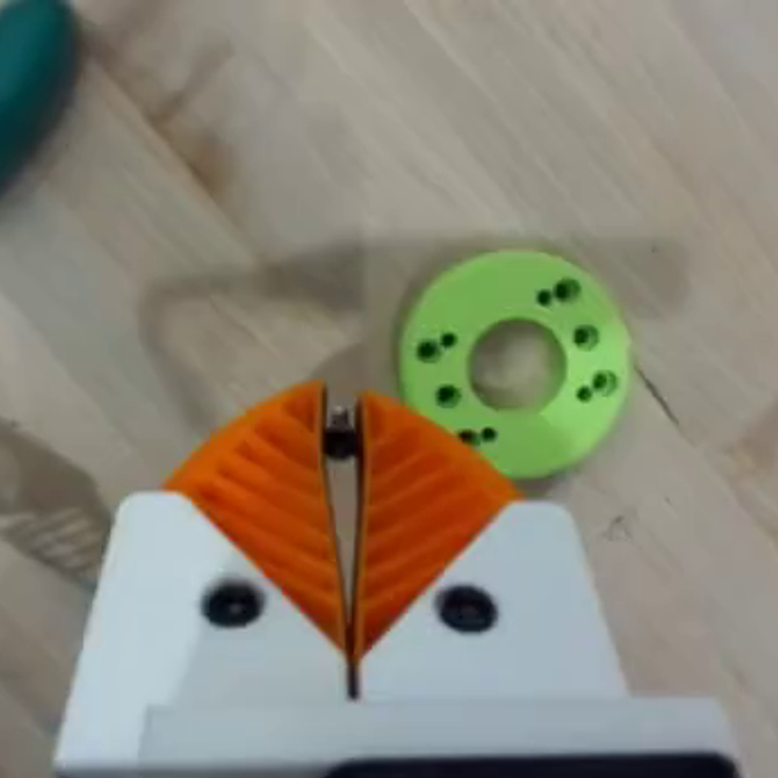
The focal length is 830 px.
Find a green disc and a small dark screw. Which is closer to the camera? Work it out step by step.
Green disc: pixel (510, 285), depth ~ 31.9 cm
Small dark screw: pixel (465, 605), depth ~ 12.1 cm
Comparison: 12.1 < 31.9
Answer: small dark screw
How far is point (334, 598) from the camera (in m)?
0.127
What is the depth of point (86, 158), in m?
0.329
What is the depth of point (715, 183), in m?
0.331
